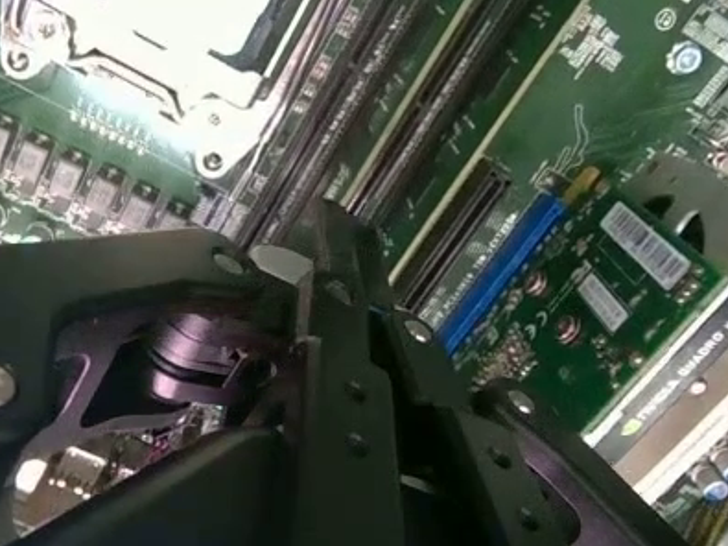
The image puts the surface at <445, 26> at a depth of 18.2 cm.
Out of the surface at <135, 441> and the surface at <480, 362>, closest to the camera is the surface at <480, 362>.
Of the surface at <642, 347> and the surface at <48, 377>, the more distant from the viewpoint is the surface at <642, 347>.
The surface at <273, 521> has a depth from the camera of 7.4 cm.
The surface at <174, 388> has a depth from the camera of 10.9 cm.
